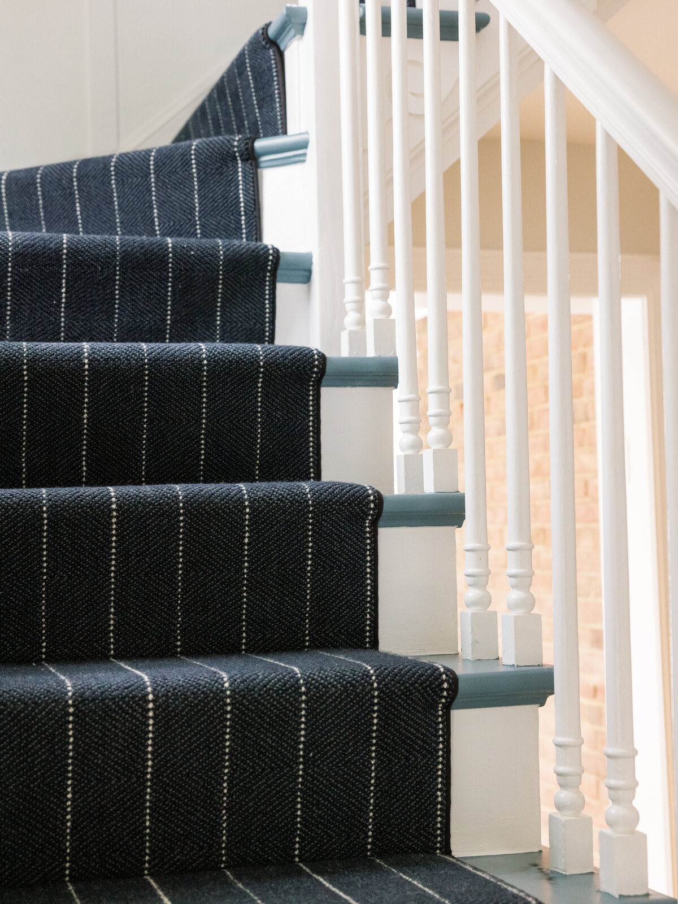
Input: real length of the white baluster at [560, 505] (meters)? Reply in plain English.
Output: Best guess, 0.74 meters.
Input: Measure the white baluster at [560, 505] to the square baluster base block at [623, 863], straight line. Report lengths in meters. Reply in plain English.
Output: It's about 0.32 meters.
